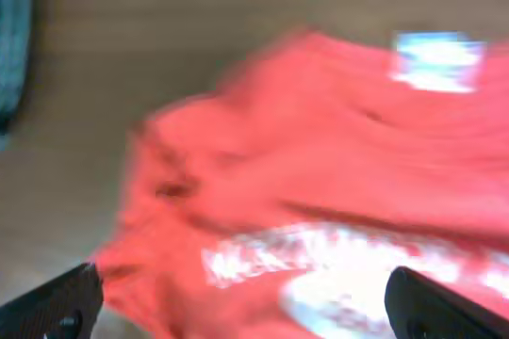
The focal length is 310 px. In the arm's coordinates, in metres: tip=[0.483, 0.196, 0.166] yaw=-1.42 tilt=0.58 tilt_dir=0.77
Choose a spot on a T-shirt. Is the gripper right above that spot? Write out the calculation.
T-shirt: pixel (322, 188)
Where the gripper would land: (316, 217)
Offset right in the picture ≈ 0.005 m
Offset up in the picture ≈ 0.025 m
Picture right, in the arm's axes = (cos(yaw), sin(yaw)) = (cos(-1.42), sin(-1.42)) = (0.150, -0.989)
Picture up, in the arm's axes = (-sin(yaw), cos(yaw)) = (0.989, 0.150)
Move = offset right * picture right + offset up * picture up = 0.005 * (0.150, -0.989) + 0.025 * (0.989, 0.150) = (0.025, -0.001) m
Target = tip + move = (0.483, 0.196) + (0.025, -0.001) = (0.508, 0.195) m
Length of the move = sqrt(0.025^2 + (-0.001)^2) = 0.025 m
Lined up (within 0.02 m)? 0.025 >= 0.02, so no
